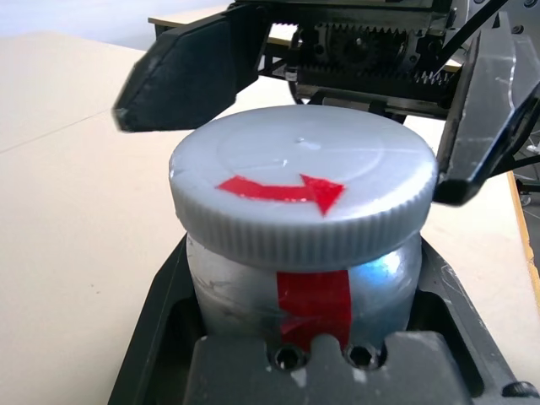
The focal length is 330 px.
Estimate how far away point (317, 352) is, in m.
0.066
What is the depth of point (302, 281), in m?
0.072
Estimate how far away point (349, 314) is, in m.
0.076
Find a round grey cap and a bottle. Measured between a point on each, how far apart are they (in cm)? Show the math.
Round grey cap: pixel (304, 190), depth ~ 7.0 cm
Bottle: pixel (304, 278), depth ~ 7.2 cm
Difference in the image plane ~ 1.9 cm
Depth difference = 7.2 - 7.0 = 0.2 cm
Total distance = sqrt(difference in the image plane**2 + depth difference**2) = sqrt(1.9**2 + 0.2**2) = 1.9 cm
